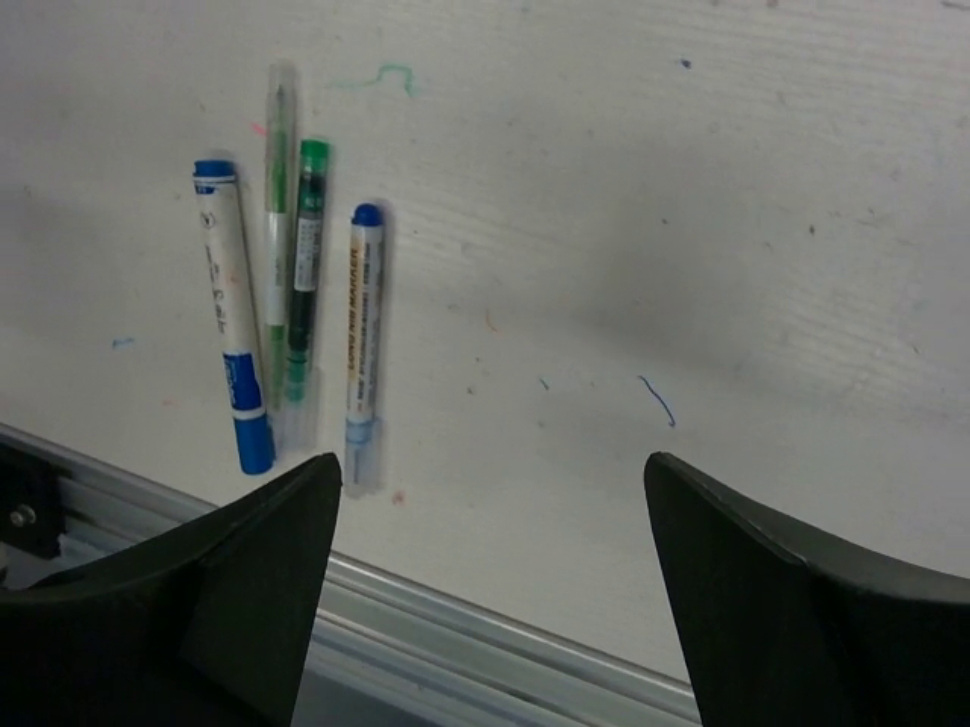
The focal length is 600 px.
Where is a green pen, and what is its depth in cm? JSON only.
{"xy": [281, 99], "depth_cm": 22.1}
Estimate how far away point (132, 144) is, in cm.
24.9
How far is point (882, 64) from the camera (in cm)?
16.8
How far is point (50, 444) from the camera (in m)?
0.342
